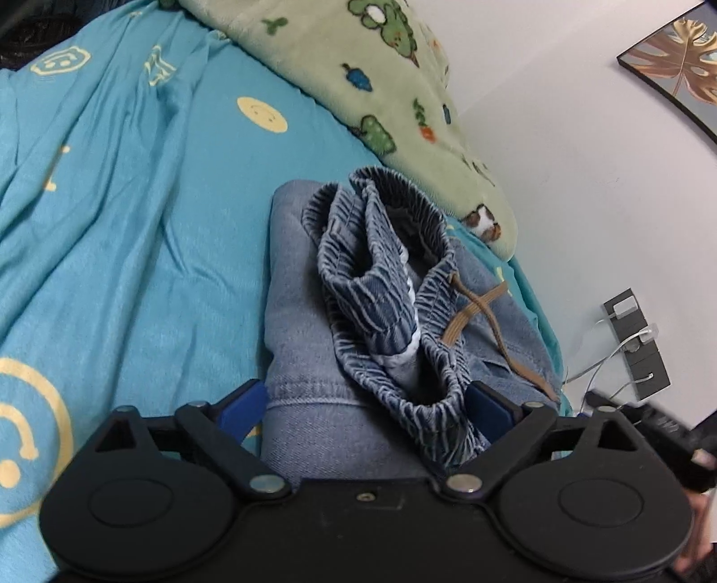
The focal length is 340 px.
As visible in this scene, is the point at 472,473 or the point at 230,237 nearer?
the point at 472,473

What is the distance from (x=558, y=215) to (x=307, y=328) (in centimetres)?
90.1

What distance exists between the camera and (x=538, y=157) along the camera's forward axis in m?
0.879

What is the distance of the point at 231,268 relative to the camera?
20.3cm

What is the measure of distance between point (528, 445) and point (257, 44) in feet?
1.767

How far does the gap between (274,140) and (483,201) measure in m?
0.439

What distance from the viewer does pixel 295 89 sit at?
15.96 inches

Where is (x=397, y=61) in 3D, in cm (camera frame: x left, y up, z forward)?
(-5.5, 43.9, 47.5)

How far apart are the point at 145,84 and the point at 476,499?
36.1 centimetres

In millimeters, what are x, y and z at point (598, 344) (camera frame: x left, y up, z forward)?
(-552, -86, 653)

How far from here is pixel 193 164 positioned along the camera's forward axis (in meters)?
0.217

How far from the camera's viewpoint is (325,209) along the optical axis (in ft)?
0.657

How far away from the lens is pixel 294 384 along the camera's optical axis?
0.137 meters

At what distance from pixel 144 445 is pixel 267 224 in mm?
207

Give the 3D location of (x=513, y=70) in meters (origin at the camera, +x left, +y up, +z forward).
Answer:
(-0.585, 0.944, 0.981)

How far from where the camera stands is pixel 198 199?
0.683 ft

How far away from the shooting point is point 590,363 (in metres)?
0.657

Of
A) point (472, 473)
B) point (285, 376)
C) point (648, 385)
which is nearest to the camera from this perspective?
point (472, 473)

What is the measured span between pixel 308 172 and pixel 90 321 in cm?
26.5

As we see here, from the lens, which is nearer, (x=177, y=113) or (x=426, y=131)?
(x=177, y=113)

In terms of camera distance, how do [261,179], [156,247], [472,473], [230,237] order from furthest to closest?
[261,179], [230,237], [156,247], [472,473]

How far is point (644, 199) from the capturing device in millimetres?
603

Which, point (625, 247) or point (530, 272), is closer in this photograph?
point (625, 247)
